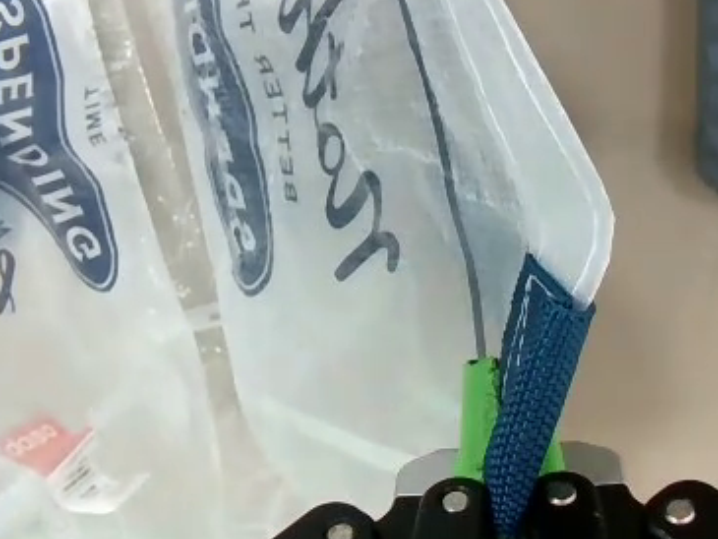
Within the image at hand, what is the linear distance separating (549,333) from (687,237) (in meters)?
0.23

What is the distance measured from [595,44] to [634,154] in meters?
0.05

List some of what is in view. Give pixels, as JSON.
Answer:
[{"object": "oval navy logo", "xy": [48, 158]}]

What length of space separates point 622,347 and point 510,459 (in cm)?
23.8

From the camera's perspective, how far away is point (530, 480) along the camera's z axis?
10.5 cm

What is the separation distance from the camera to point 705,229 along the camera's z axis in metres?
0.30

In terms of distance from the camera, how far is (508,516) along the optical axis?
0.10m

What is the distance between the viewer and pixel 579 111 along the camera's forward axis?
0.982 feet

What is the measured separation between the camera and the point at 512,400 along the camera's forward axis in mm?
106

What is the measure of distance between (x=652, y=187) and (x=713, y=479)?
156 millimetres

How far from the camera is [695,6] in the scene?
0.28m

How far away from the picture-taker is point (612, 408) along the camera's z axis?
1.079 ft

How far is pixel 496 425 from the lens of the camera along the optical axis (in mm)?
109

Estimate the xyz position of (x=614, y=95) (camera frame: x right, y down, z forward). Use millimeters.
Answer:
(112, -76, 295)

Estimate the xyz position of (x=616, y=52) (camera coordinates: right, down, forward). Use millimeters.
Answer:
(112, -95, 290)
